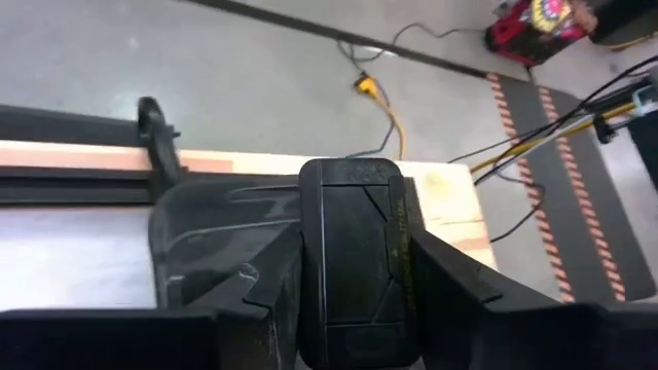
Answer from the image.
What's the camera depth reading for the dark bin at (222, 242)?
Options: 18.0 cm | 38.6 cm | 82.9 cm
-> 18.0 cm
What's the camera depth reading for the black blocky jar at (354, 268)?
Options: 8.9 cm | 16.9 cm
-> 8.9 cm
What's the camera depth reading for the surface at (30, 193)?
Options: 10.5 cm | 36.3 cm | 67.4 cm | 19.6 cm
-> 19.6 cm
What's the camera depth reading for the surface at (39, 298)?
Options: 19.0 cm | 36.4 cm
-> 19.0 cm
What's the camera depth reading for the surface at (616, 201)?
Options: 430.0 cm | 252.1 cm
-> 252.1 cm
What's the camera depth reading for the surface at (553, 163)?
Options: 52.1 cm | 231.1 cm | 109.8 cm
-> 231.1 cm
